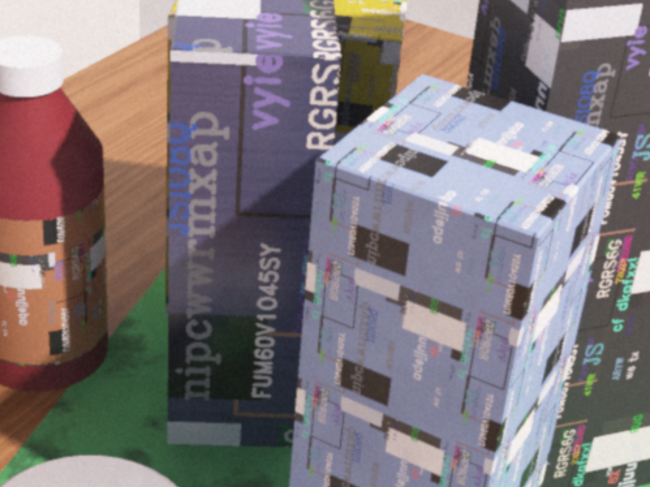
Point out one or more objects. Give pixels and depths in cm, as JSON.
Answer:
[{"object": "box", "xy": [244, 197], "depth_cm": 48.5}, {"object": "bottle", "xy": [34, 224], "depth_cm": 52.7}]

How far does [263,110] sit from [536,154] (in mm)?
117

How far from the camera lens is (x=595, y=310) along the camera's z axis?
1.585ft

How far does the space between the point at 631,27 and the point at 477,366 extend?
0.405 ft

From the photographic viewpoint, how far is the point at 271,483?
0.540 m

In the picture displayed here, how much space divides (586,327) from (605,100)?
0.099m

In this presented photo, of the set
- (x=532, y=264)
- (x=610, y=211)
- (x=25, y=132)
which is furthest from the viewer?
(x=25, y=132)

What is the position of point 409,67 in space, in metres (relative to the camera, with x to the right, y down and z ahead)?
(0.059, -0.123, 0.887)

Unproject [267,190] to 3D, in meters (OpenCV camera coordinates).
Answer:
(-0.022, -0.020, 0.484)

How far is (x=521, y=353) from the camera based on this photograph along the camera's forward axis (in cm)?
38.1

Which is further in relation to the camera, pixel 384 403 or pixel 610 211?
pixel 610 211

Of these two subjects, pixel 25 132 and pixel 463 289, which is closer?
pixel 463 289

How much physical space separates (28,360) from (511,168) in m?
0.274

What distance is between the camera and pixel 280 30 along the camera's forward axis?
1.537 feet

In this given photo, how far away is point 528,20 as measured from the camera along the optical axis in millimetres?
424

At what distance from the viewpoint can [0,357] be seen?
22.39 inches

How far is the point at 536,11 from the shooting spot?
418 mm

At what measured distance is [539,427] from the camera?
17.60 inches
